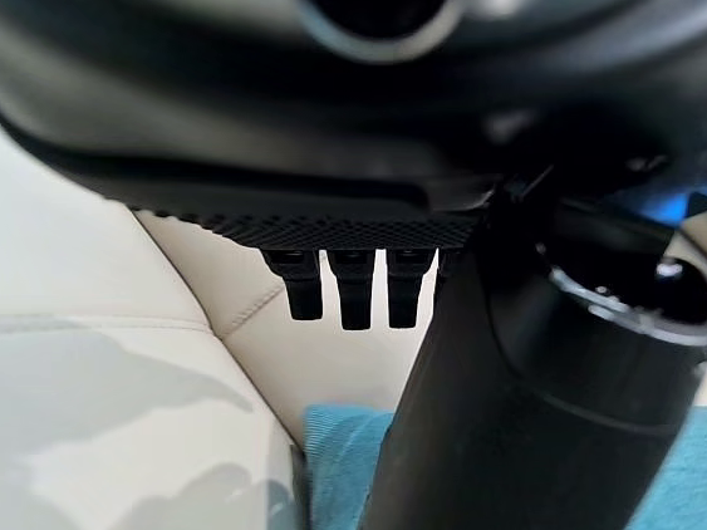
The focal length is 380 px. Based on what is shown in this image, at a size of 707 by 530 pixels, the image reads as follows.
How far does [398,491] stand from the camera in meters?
0.082

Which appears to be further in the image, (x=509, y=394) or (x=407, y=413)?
(x=407, y=413)

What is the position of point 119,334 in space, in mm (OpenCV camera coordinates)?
(-142, 43, 247)

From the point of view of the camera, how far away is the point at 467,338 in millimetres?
66

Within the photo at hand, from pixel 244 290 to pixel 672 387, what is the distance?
32.6 cm

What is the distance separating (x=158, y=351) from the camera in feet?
0.846

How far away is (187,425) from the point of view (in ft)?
0.757

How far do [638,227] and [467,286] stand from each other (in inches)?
1.11

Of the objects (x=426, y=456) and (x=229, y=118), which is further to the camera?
(x=426, y=456)

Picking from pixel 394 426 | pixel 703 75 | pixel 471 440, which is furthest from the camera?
pixel 394 426

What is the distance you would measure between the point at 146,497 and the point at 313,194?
0.196 metres

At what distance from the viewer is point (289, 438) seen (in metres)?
0.277

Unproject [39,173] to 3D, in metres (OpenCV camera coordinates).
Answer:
(-0.222, -0.064, 0.299)

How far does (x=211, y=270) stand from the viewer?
1.156 feet

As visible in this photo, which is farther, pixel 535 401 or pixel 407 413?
pixel 407 413

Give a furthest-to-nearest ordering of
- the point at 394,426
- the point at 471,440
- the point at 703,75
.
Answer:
the point at 394,426
the point at 471,440
the point at 703,75

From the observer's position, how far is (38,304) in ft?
0.734

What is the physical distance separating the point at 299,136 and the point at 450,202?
2.8cm

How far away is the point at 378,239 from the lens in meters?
0.086

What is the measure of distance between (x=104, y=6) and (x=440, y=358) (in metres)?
0.070

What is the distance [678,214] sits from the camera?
5.7 cm

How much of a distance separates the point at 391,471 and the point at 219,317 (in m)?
0.275

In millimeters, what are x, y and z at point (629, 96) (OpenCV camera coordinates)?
(35, -21, 46)
